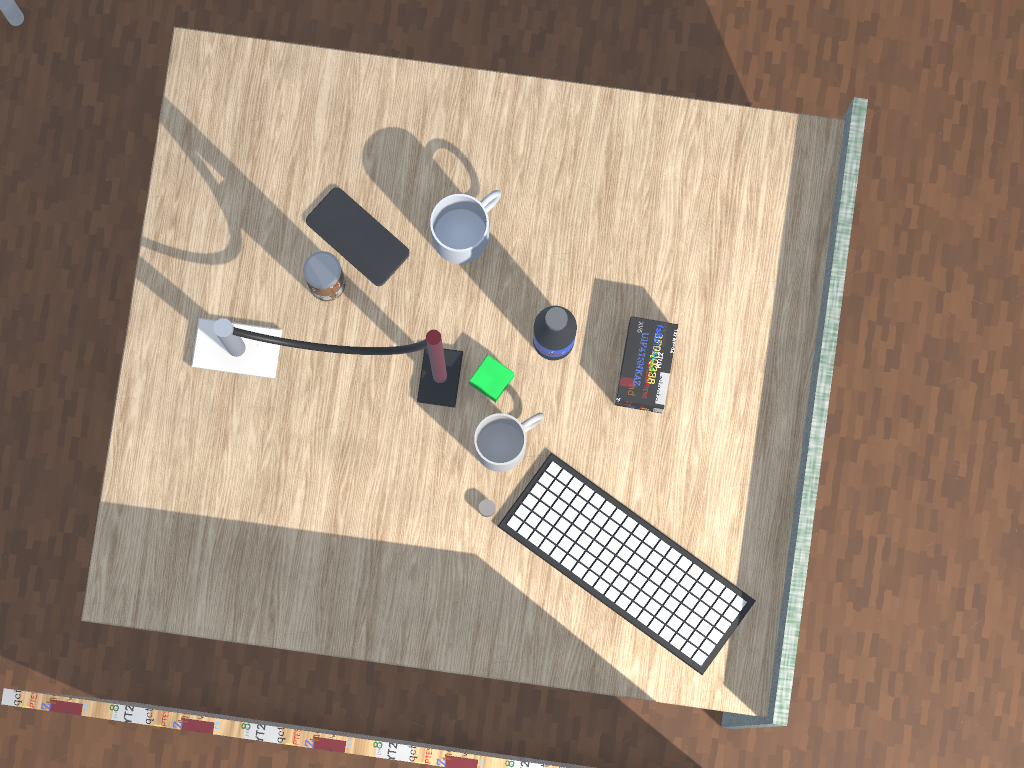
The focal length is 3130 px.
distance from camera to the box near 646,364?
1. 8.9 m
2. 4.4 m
2. 4.4 m
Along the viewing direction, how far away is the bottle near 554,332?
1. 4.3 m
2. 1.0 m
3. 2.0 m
1. 4.3 m
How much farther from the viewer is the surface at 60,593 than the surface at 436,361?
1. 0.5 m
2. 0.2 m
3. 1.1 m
3. 1.1 m
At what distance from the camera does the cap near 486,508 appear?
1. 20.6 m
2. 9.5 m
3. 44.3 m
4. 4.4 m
4. 4.4 m
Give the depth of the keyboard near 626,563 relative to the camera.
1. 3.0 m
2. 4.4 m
2. 4.4 m
